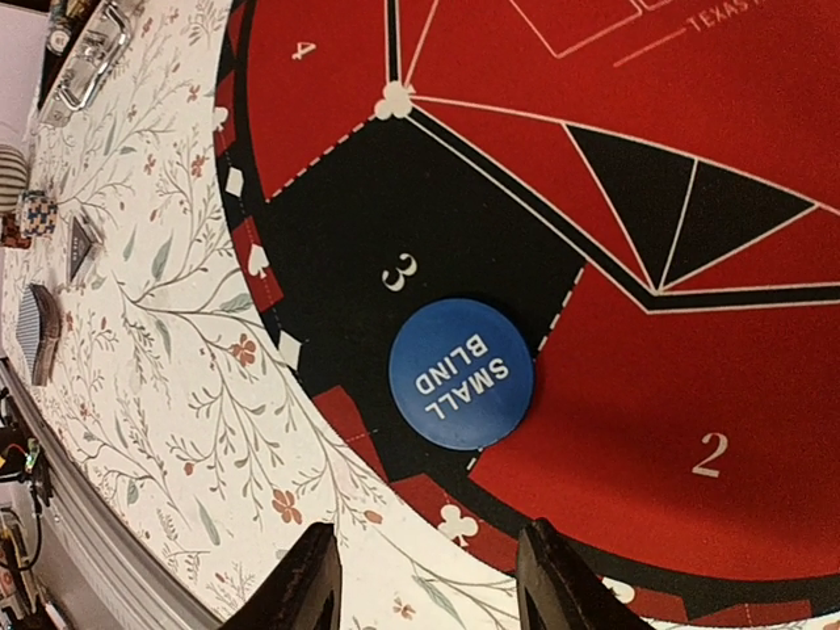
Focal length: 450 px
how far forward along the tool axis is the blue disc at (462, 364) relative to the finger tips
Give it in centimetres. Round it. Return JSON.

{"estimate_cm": 6}

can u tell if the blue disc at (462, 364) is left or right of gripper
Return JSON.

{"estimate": "right"}

